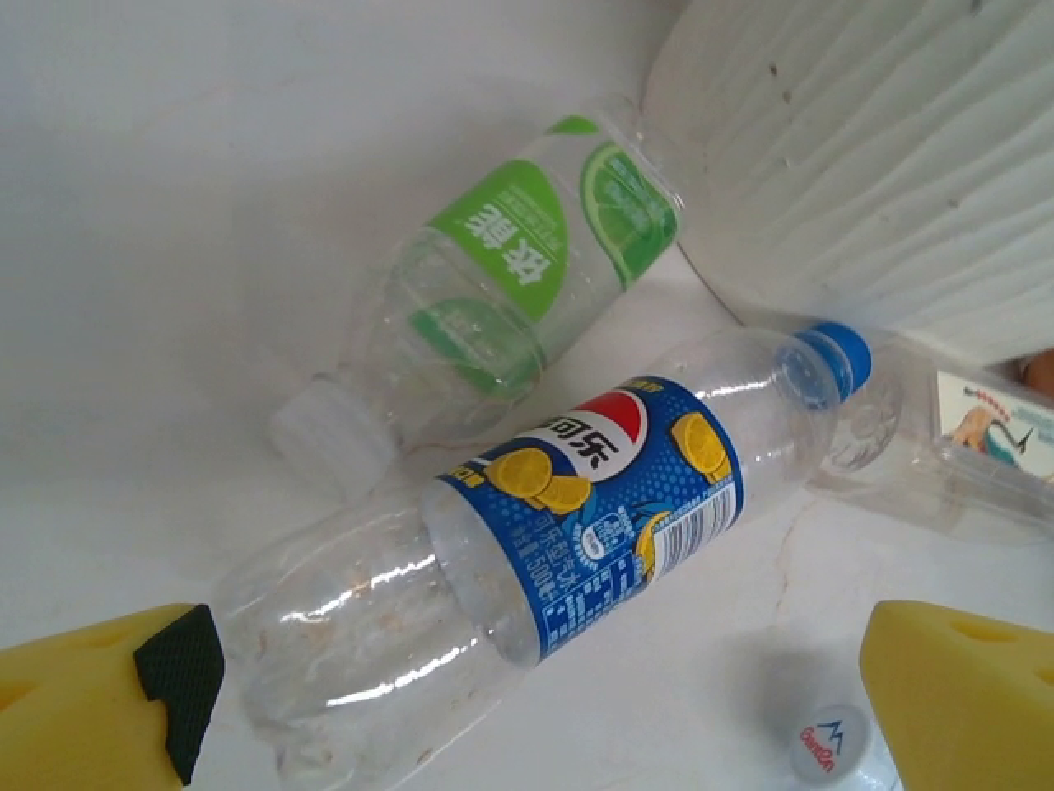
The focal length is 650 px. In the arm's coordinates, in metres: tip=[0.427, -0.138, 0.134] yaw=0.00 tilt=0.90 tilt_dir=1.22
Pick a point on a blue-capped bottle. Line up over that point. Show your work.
Blue-capped bottle: pixel (379, 630)
Spot straight below the gripper: (435, 640)
Offset right in the image ≈ -0.012 m
Offset up in the image ≈ 0.002 m
Image right, in the arm's axes = (cos(yaw), sin(yaw)) = (cos(0.00), sin(0.00)) = (1.000, 0.000)
Image up, in the arm's axes = (-sin(yaw), cos(yaw)) = (0.000, 1.000)
Move = offset right × image right + offset up × image up = -0.012 × (1.000, 0.000) + 0.002 × (0.000, 1.000) = (-0.012, 0.002) m
Target = tip + move = (0.427, -0.138) + (-0.012, 0.002) = (0.415, -0.136) m
Length of the move = √((-0.012)² + 0.002²) = 0.012 m
Already lined up (within 0.02 m)? 0.012 < 0.02, so yes
